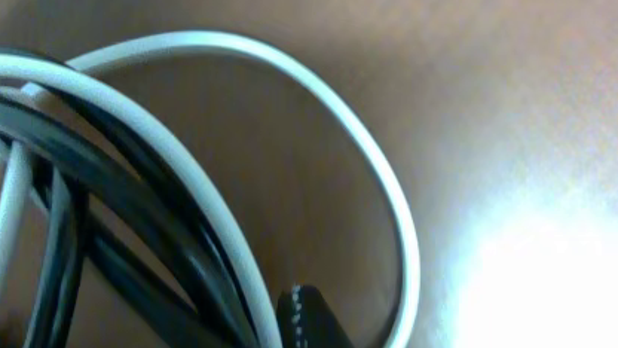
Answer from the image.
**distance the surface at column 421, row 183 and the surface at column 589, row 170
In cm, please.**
about 3.1 cm

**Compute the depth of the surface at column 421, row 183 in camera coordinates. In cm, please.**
about 9.8 cm

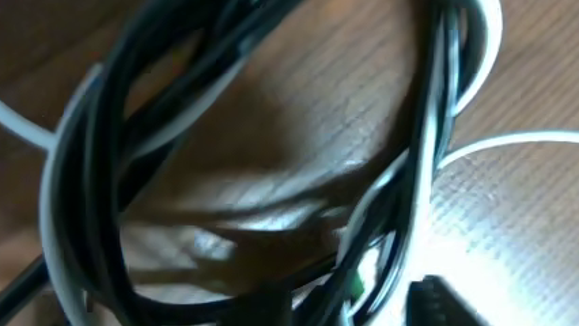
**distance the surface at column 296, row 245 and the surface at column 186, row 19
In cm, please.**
about 6.9 cm

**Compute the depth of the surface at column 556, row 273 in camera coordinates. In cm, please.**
about 15.4 cm

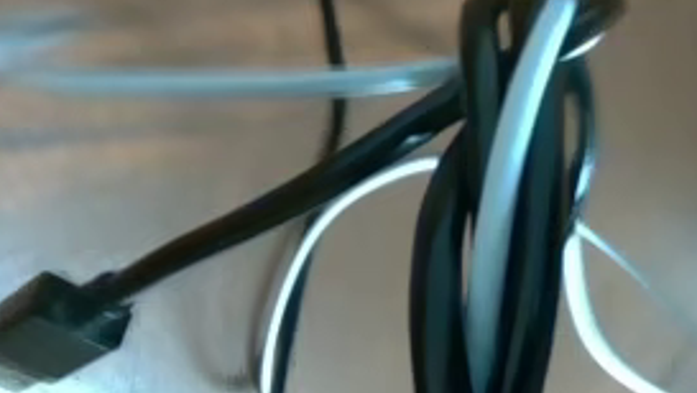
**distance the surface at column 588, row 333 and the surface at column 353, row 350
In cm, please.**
about 12.4 cm

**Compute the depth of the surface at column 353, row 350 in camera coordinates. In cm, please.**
about 29.7 cm

